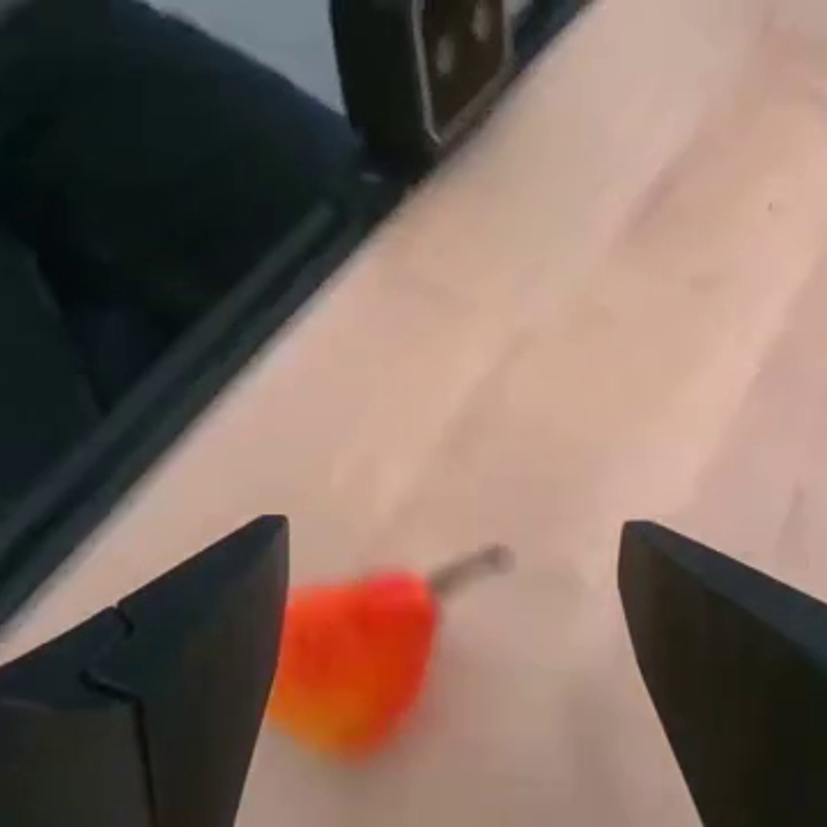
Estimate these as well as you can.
how far up or down should you move the gripper, in its own frame, to line up on the small orange-red pear near (x=361, y=623)?
Options: up 1.1 in | down 1.1 in
=> down 1.1 in
Please say if the small orange-red pear near (x=361, y=623) is on the left or right of the tool.
Options: right | left
=> left
In the direction the gripper is pointing, how far off is the small orange-red pear near (x=361, y=623) in inches?
=> 0.8 in
